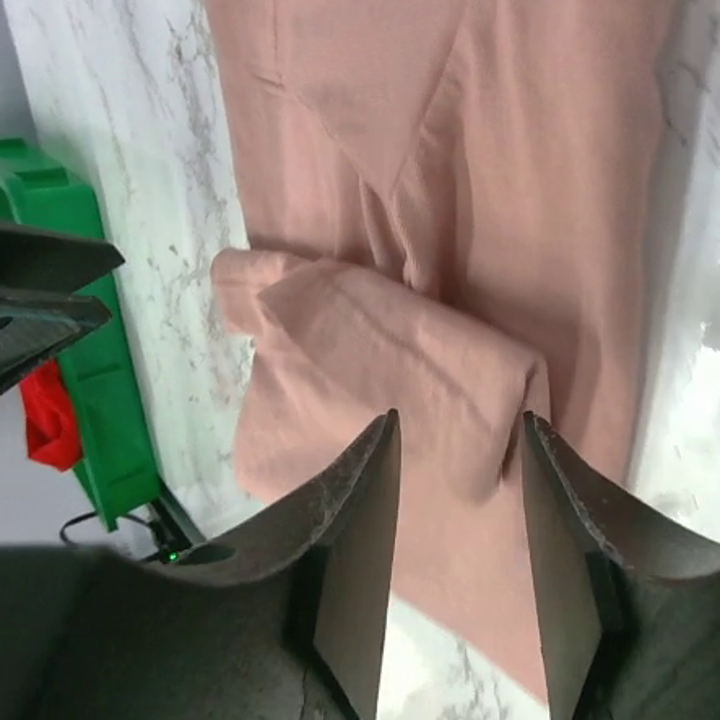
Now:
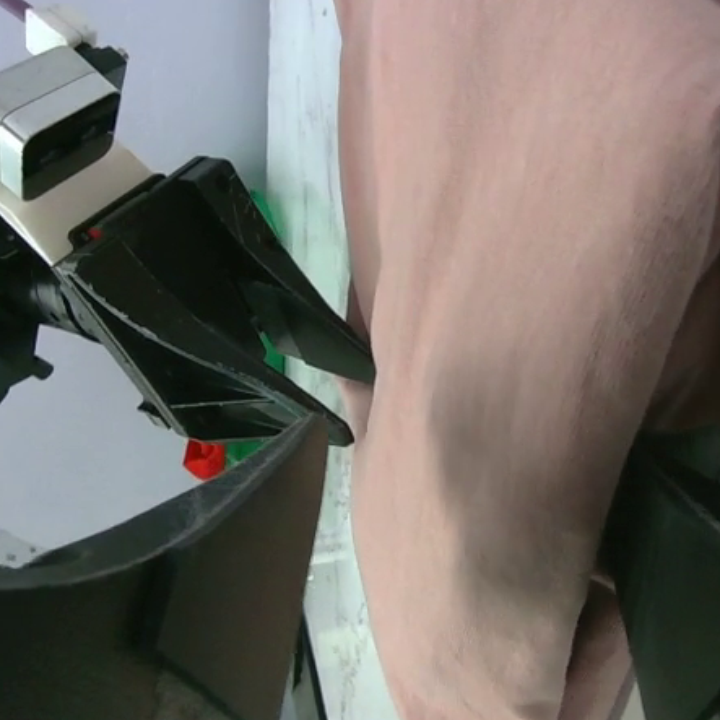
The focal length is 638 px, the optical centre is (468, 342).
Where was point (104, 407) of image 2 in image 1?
out of view
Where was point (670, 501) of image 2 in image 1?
on the gripper
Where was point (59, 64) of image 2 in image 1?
out of view
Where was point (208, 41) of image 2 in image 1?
out of view
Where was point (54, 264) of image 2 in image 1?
out of view
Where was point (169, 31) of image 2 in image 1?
out of view
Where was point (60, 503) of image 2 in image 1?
out of view
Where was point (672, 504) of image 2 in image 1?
on the gripper
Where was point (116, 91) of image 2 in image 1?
out of view
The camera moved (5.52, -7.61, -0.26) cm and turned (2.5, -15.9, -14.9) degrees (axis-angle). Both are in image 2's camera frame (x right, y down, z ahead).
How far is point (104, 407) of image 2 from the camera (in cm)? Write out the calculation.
In image 1: out of view, so can't triangulate
Depth by eye ≈ 86.2 cm
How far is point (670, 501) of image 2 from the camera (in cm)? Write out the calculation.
In image 1: it moves with the camera, so can't triangulate
Depth by eye ≈ 9.5 cm
